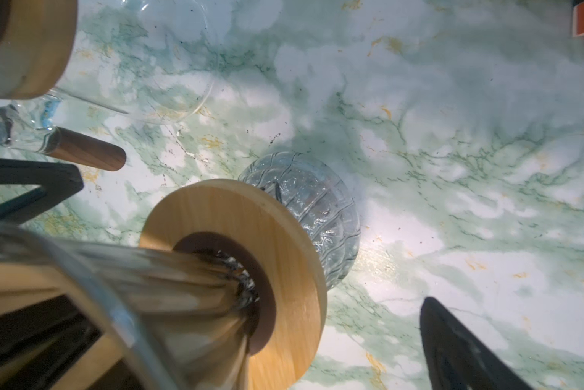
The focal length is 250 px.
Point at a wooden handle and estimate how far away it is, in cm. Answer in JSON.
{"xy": [76, 147], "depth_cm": 18.6}
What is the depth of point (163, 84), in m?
0.24
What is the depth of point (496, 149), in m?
0.17
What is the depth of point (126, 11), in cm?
23.8
